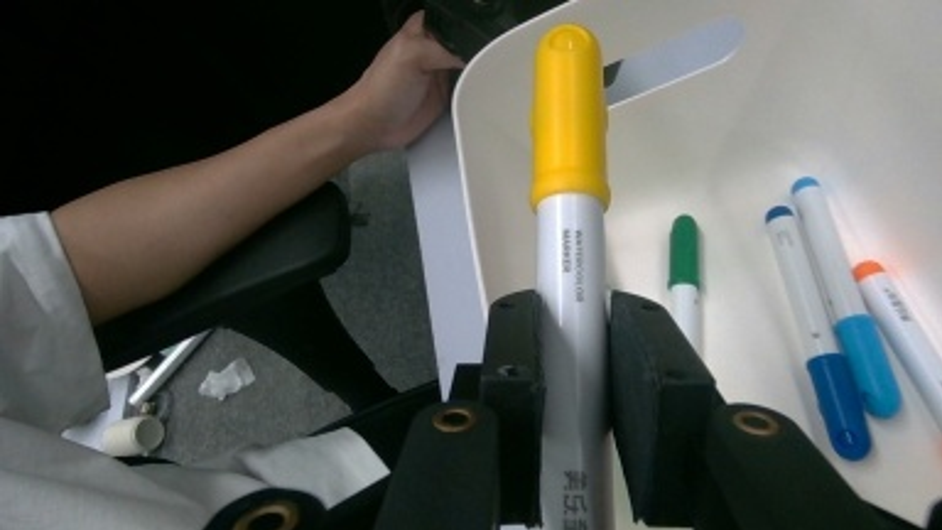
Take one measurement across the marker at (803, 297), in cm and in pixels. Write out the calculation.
Actual size ≈ 12.9 cm
Opposite edges: (774, 210), (857, 457)
Apparent size = √((857 - 774)² + (457 - 210)²) = 261 px
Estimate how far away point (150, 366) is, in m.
1.37
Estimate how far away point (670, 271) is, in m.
0.29
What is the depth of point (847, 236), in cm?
27.5
